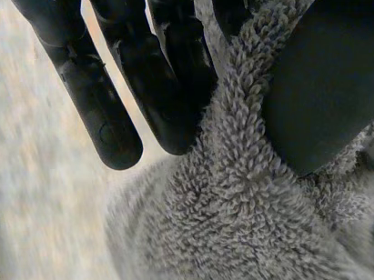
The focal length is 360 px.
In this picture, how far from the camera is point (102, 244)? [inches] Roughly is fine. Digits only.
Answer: 26
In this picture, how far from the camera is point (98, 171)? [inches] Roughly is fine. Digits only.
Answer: 26
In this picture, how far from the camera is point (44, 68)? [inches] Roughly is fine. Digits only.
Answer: 27
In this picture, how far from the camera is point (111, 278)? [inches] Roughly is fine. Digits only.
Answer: 25
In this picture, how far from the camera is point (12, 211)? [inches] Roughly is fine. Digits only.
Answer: 26
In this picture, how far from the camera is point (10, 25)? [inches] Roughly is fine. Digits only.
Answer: 28
